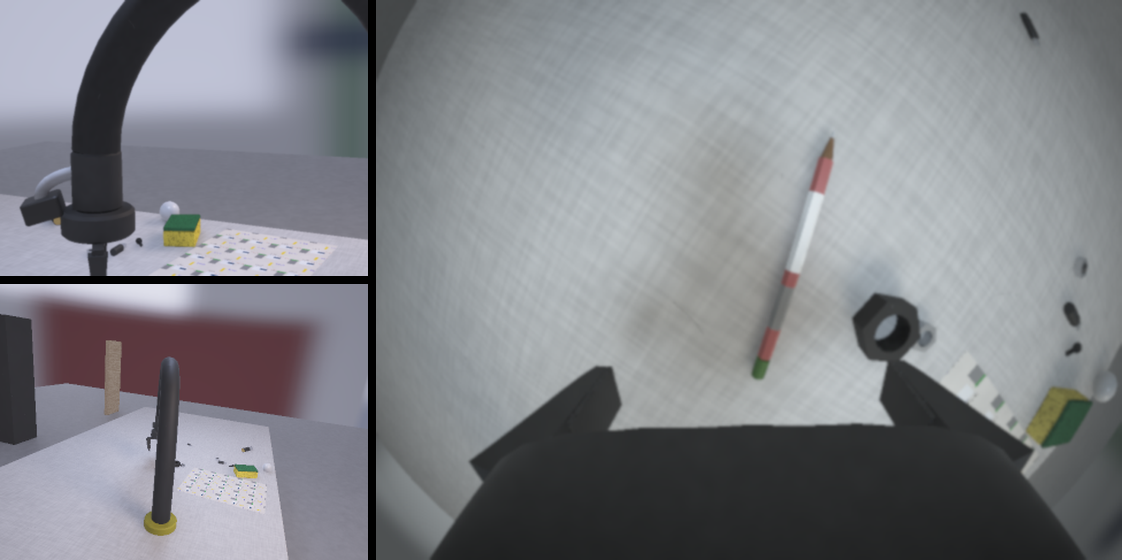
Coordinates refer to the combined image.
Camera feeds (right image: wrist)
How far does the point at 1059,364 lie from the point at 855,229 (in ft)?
0.894

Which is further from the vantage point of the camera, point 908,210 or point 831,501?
point 908,210

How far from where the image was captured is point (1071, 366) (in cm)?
17.7

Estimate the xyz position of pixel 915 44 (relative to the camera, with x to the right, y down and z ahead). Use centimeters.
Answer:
(9.6, -13.5, 11.7)

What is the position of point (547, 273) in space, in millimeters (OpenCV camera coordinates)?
(-116, -4, 148)

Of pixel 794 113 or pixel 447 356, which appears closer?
pixel 794 113

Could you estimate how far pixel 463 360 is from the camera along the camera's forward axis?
0.164 metres

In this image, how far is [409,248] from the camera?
0.140 metres

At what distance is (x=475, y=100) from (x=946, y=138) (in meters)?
0.299

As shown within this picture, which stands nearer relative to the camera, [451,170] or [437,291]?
[451,170]

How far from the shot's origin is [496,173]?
132 millimetres

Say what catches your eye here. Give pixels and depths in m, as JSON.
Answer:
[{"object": "sponge", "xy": [1053, 417], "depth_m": 0.161}, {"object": "pencil", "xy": [794, 260], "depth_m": 0.141}, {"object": "plug", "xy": [1073, 315], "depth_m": 0.148}, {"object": "nut", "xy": [897, 334], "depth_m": 0.151}]

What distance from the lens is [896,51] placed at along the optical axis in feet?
0.392

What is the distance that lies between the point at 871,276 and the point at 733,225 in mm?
76

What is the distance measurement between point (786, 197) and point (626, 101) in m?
0.096

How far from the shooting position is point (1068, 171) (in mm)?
131

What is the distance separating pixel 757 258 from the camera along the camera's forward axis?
0.147 metres

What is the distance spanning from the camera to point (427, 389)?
0.176 m
